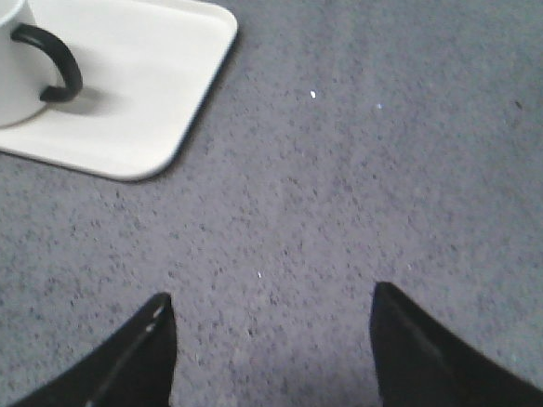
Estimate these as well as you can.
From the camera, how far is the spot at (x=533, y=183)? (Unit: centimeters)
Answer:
35.6 centimeters
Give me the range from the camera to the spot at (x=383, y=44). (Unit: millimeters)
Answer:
443 millimeters
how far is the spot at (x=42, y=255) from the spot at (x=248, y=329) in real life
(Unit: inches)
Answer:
5.7 inches
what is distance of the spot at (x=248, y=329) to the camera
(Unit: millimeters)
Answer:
281 millimeters
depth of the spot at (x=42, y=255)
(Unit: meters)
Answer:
0.301 meters
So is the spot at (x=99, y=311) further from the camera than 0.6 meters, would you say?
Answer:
no
